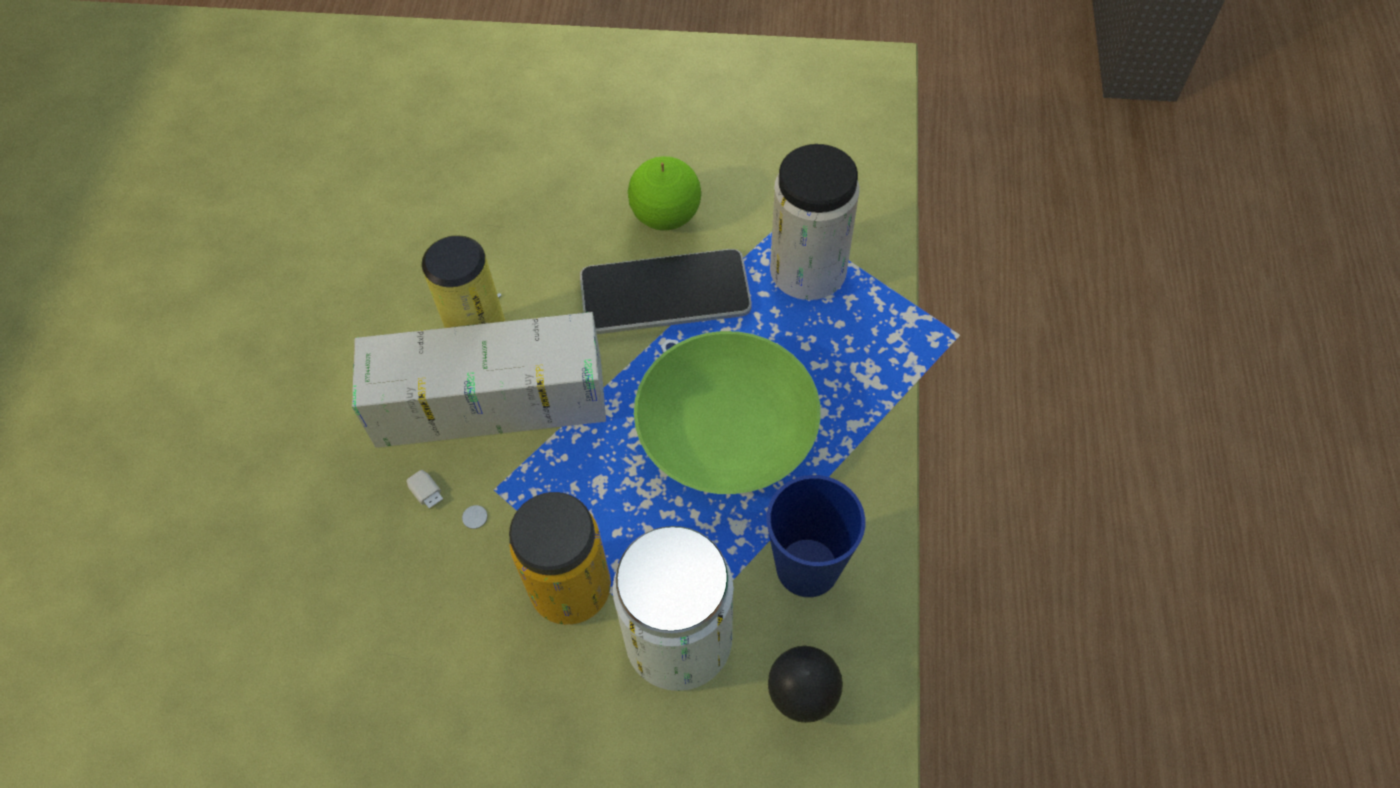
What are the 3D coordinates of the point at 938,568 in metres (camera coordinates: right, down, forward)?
(0.363, 0.266, 1.720)

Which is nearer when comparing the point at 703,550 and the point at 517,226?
the point at 703,550

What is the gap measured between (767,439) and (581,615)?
0.225 metres

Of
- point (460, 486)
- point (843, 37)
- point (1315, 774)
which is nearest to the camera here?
point (460, 486)

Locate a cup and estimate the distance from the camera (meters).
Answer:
(813, 532), 0.932 meters

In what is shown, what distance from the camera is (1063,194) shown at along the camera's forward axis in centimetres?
207.9

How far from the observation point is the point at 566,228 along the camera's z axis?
3.664ft

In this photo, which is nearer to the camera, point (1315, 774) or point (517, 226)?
point (517, 226)

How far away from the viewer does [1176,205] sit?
6.762 ft

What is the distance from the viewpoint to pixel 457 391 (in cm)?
93.8

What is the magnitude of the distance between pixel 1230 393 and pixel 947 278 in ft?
1.639

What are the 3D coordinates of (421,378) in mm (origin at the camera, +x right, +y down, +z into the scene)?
(-233, -13, 945)

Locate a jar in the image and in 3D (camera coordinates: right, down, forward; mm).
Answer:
(675, 607), at (-17, 146, 774)

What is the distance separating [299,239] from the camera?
1.117m

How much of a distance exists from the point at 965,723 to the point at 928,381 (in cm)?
56.4

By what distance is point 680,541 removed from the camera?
799mm

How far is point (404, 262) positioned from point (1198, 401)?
134.8 centimetres

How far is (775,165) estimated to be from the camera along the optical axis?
1152 millimetres

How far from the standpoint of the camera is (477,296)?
948 mm
